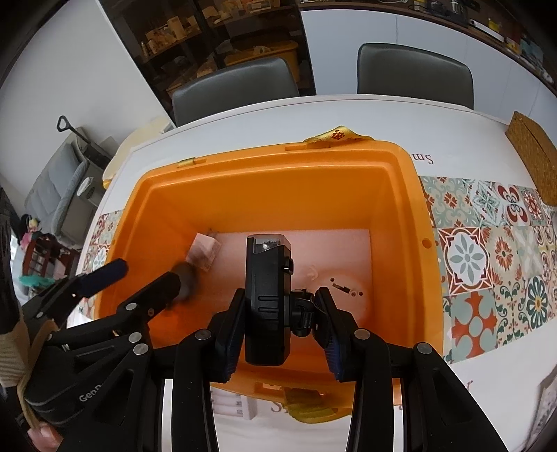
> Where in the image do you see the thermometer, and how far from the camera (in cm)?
I can't tell, because I don't see any thermometer.
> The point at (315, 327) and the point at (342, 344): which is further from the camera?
The point at (315, 327).
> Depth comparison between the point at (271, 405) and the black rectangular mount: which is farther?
The point at (271, 405).
